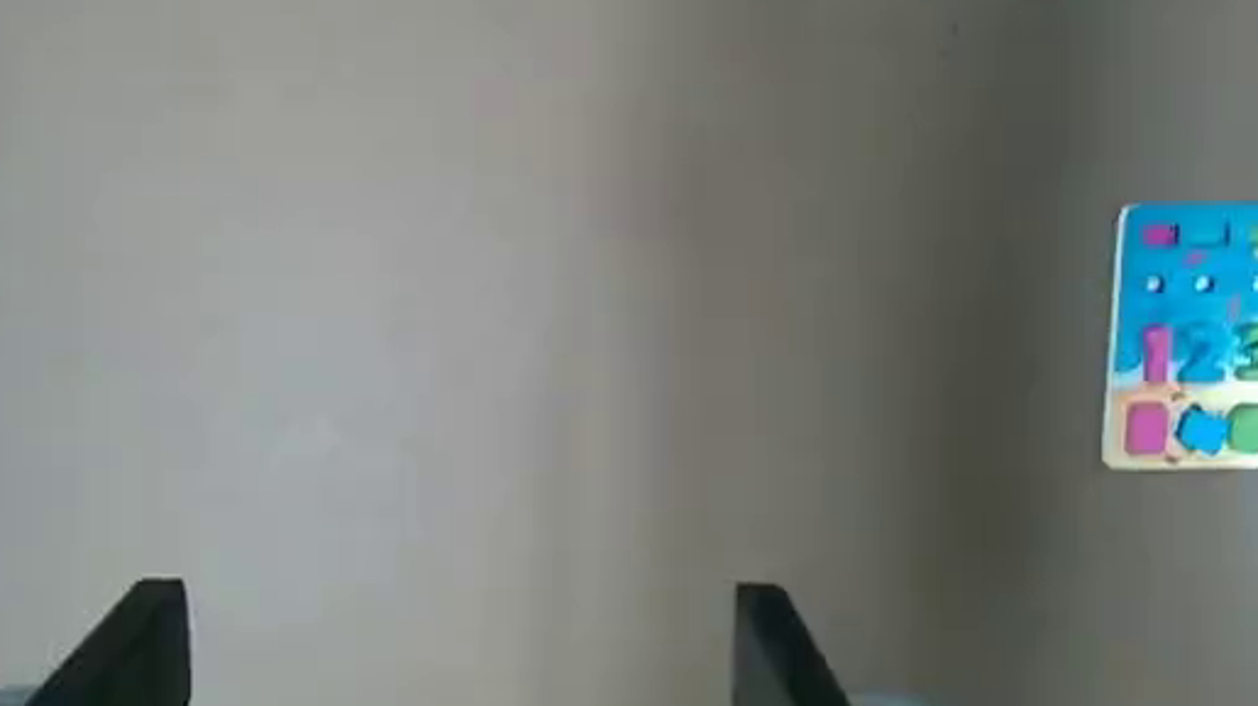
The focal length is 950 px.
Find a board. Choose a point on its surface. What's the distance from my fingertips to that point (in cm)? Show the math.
Where the fingertips would meet: pixel (467, 599), depth ≈ 15.6 cm
Board: pixel (1203, 333), depth ≈ 62.3 cm
Forward = object depth − fingertip depth = 62.3 − 15.6 = 46.7 cm
Right of the fingertips ≈ 46.4 cm
Down from the fingertips ≈ -2.3 cm
Straight-line distance = √(forward² + right² + down²) = √(46.7² + 46.4² + (-2.3)²) = 65.9 cm
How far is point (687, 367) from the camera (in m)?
0.630
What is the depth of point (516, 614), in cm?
65.3
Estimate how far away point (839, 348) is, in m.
0.628
